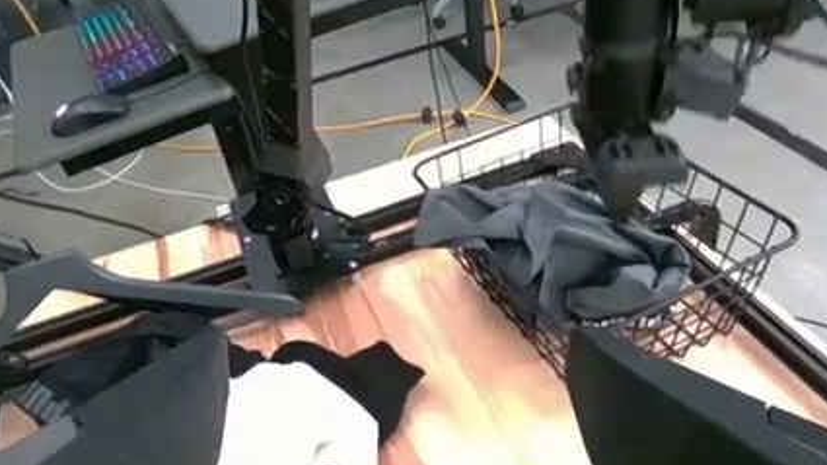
(1) I want to know the distance between the gripper fingertips and the small white cloth seen at 300,429. Use millimeters.
Solution: 442mm
